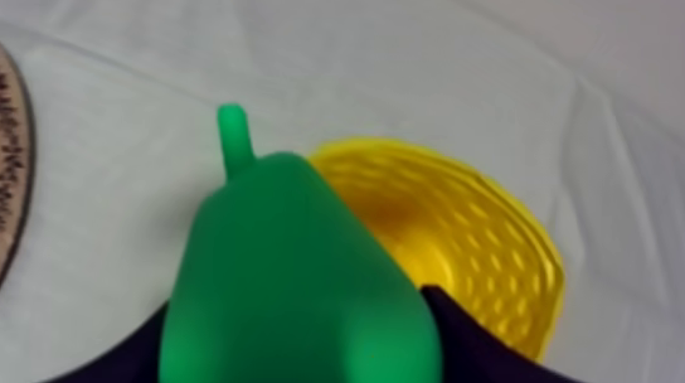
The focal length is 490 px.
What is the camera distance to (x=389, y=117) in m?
0.37

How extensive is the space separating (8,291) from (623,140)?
0.55 m

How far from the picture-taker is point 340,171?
278mm

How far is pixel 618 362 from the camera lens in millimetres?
370

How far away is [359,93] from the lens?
0.37 meters

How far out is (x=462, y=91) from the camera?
0.39 m

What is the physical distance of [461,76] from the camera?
15.52 inches

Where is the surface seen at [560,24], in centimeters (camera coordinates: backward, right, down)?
(-39.4, 19.9, -15.1)

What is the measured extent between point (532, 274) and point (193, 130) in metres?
0.25

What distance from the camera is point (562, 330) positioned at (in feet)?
1.20

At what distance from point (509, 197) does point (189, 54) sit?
0.25 m

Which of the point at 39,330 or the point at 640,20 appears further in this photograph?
the point at 640,20

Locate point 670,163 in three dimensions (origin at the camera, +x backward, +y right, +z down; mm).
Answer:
(-424, 340, -30)

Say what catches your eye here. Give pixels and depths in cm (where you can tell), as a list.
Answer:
- green pear [294,296]
- yellow basket [484,238]: 31.0 cm

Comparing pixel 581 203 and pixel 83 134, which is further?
pixel 581 203

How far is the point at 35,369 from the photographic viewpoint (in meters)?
0.28

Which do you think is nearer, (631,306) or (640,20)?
(640,20)

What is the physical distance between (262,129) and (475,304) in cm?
19.8
